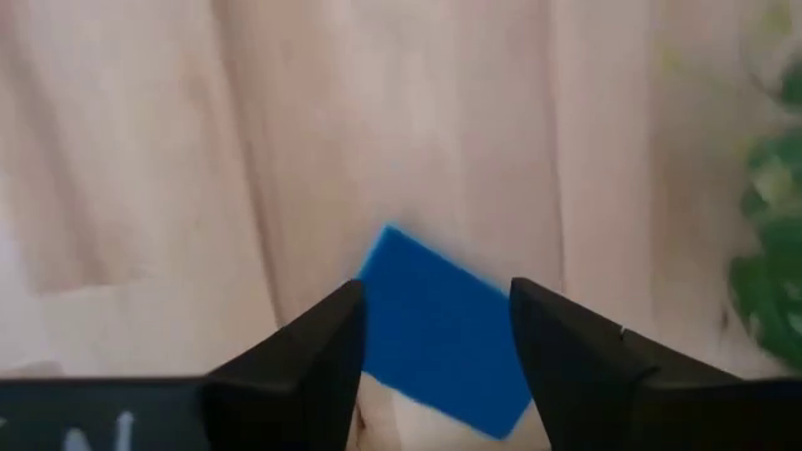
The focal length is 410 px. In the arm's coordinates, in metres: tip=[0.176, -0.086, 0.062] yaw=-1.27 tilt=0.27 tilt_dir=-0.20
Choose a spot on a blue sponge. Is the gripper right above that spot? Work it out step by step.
Blue sponge: at (441, 356)
Spot straight below the gripper: (406, 254)
Error right in the picture ≈ 0.016 m
Error up in the picture ≈ -0.049 m
Picture right, in the arm's axes = (cos(yaw), sin(yaw)) = (cos(-1.27), sin(-1.27)) = (0.296, -0.955)
Picture up, in the arm's axes = (-sin(yaw), cos(yaw)) = (0.955, 0.296)
Move = error right × picture right + error up × picture up = 0.016 × (0.296, -0.955) + (-0.049) × (0.955, 0.296) = (-0.042, -0.030) m
New position = tip + move = (0.176, -0.086) + (-0.042, -0.030) = (0.134, -0.116) m
Distance to move = √((-0.042)² + (-0.030)²) = 0.052 m
Lined up (within 0.02 m)? 0.052 ≥ 0.02, so no
